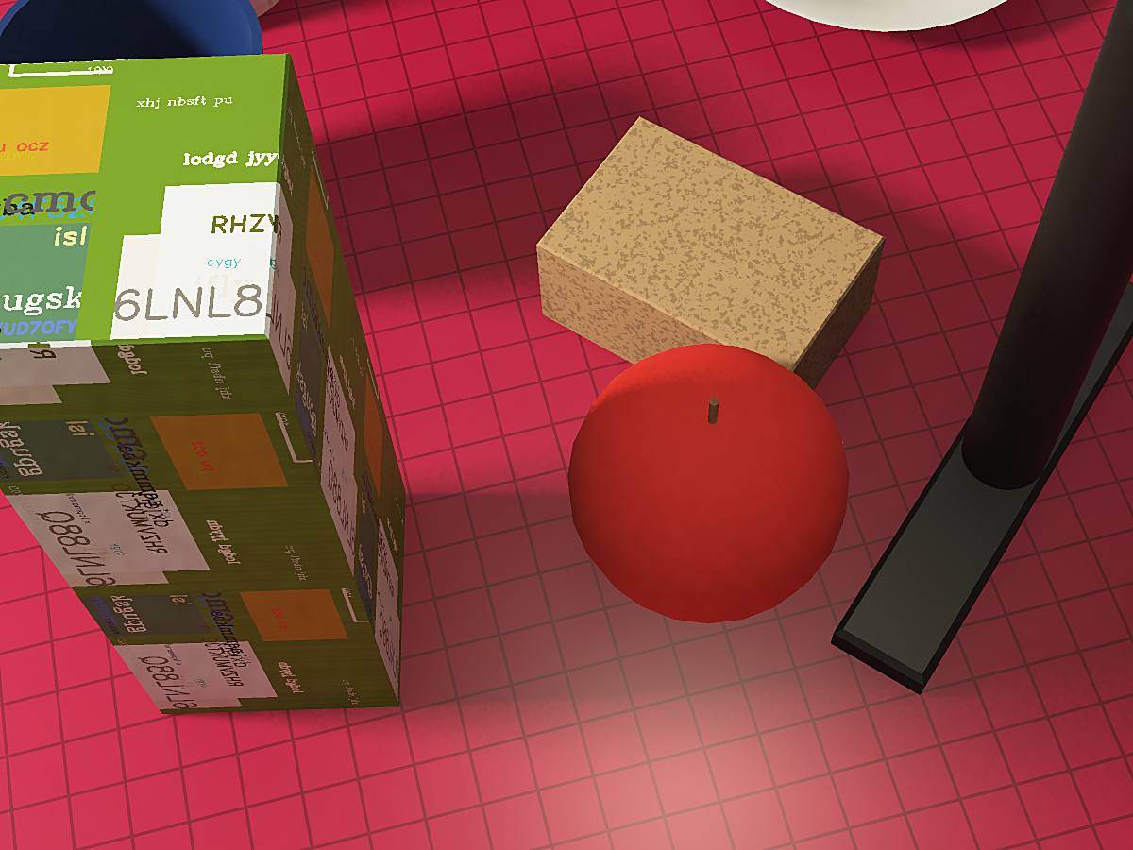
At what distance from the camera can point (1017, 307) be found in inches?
17.81

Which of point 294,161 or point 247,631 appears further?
point 247,631

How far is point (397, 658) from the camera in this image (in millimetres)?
505

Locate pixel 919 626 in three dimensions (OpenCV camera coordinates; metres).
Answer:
(0.104, 0.059, 0.501)

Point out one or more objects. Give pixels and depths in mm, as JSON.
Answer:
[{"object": "box", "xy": [704, 259], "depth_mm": 531}]

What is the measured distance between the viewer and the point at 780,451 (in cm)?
46.4

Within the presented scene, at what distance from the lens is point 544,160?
60.4cm

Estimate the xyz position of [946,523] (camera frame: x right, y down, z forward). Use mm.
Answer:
(115, 30, 517)

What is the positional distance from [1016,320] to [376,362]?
8.44 inches

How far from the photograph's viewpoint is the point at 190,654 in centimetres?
46.7

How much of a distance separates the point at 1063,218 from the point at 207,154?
0.665 ft

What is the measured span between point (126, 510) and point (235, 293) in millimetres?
82

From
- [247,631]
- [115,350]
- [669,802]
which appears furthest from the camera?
[669,802]

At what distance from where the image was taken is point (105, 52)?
0.553 metres

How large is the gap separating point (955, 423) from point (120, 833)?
11.22 inches

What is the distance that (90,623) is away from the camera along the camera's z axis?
524 mm

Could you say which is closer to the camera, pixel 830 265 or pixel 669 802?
pixel 669 802

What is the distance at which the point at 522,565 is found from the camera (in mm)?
528
